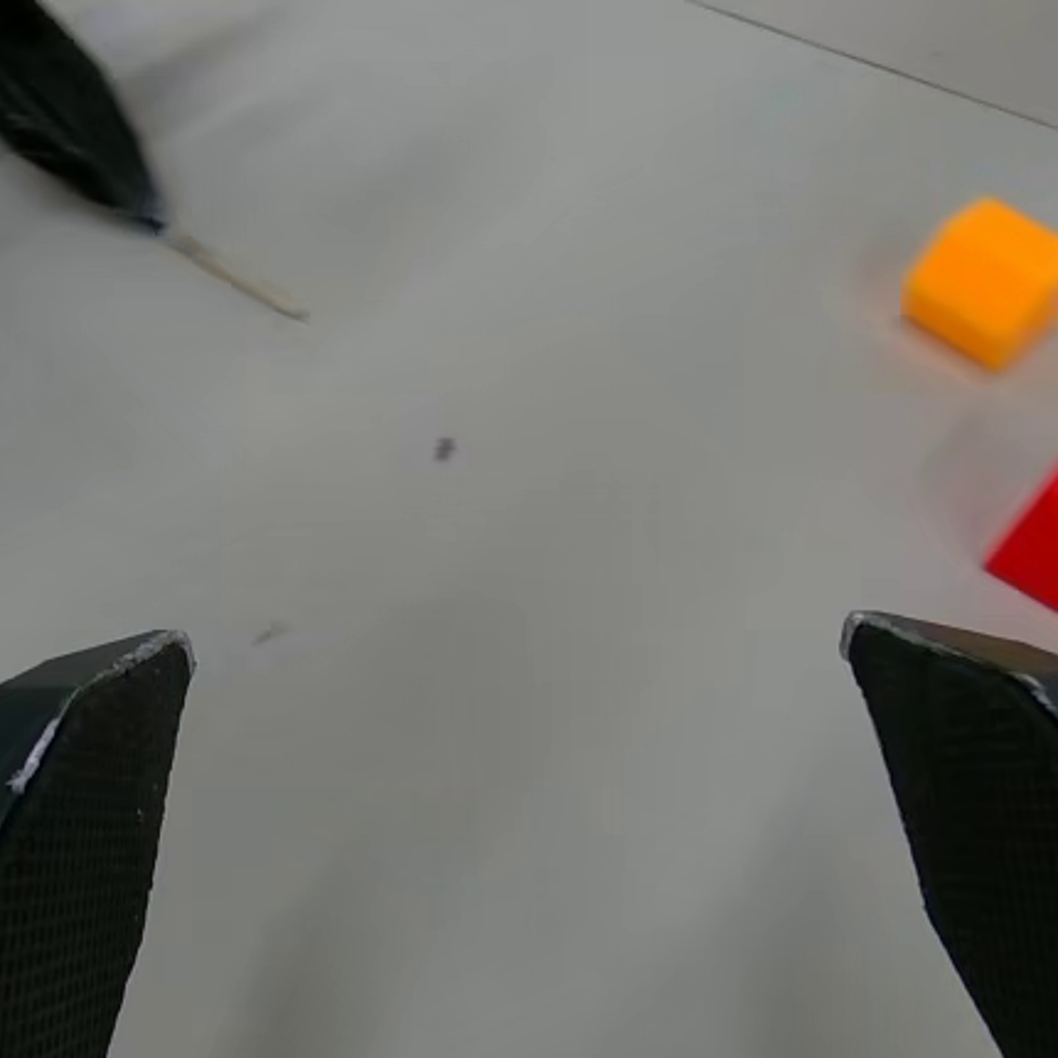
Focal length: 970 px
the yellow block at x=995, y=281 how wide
Around 1.3 inches
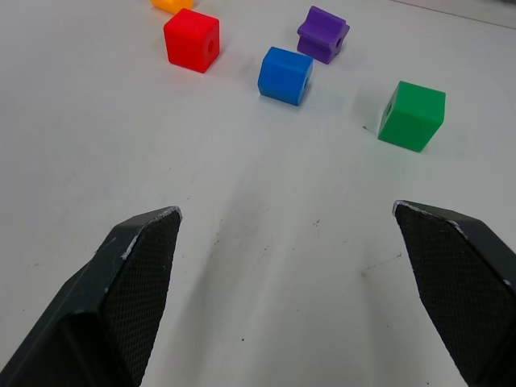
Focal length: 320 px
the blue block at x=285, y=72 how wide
Around 1.2 inches
